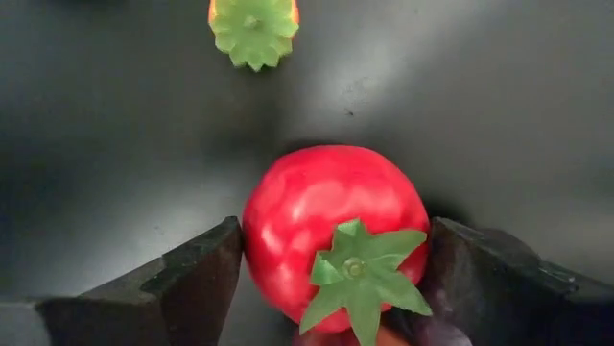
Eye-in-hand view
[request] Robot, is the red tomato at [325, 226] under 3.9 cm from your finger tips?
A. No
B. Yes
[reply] B
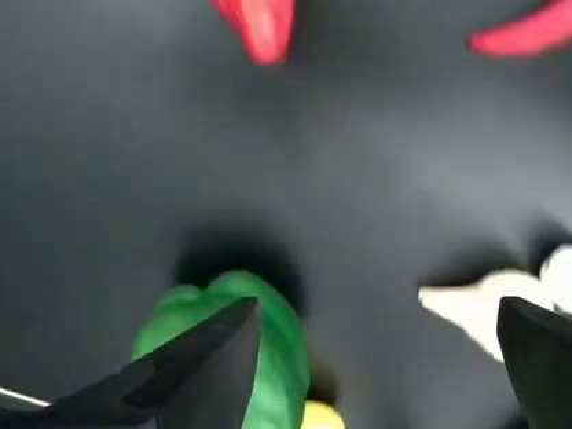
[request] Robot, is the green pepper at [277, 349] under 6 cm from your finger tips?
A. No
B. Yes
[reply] A
